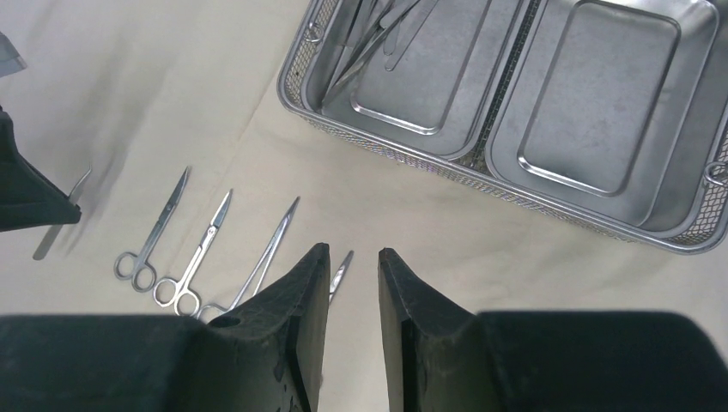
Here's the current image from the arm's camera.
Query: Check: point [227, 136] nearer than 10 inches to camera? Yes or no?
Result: No
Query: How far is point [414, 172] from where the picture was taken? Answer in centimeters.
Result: 35.1 centimeters
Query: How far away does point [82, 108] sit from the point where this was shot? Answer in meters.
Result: 0.414 meters
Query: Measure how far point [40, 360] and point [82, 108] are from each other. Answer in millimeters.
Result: 493 millimeters
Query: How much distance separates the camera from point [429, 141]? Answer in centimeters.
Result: 34.8 centimeters
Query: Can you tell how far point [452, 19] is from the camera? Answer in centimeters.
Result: 35.8 centimeters
